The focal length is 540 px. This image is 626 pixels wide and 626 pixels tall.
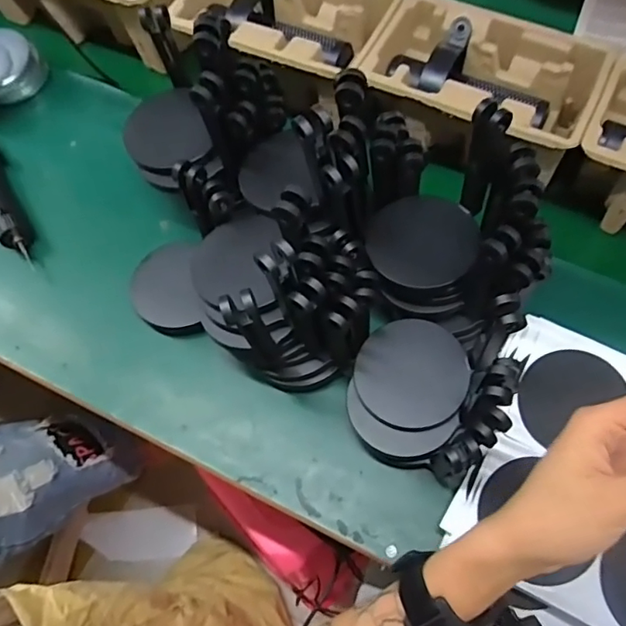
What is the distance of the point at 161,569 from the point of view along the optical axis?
1134 mm

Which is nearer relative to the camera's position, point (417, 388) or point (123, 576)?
point (417, 388)

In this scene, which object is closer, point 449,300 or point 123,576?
point 449,300

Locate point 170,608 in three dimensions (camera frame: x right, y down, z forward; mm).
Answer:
(-200, 428, 775)

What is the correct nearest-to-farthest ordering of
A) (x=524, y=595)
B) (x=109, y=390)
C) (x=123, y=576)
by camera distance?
1. (x=524, y=595)
2. (x=109, y=390)
3. (x=123, y=576)

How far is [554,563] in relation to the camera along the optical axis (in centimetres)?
26.8

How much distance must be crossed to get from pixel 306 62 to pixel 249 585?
0.909m

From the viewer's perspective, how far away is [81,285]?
0.614 metres

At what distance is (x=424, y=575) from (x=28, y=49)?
0.732 m

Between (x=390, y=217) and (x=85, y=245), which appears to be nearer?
(x=390, y=217)

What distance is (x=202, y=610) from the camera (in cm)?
82.6

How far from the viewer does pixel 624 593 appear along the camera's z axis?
0.374 m

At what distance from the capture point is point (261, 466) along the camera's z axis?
0.498 m

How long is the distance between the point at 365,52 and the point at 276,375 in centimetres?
34.3

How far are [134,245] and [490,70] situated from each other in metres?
0.423

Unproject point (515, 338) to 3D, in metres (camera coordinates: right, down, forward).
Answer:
(0.187, 0.026, 0.481)

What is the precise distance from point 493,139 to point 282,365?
25.7cm

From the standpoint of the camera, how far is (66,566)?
1046 mm

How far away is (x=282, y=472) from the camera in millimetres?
491

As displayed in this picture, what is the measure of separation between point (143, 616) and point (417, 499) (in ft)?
1.585

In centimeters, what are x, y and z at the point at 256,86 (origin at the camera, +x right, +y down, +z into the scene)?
(-4.9, -20.7, 52.7)

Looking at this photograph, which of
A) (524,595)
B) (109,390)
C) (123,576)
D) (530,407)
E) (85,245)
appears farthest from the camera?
(123,576)

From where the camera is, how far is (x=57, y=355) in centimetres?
56.9
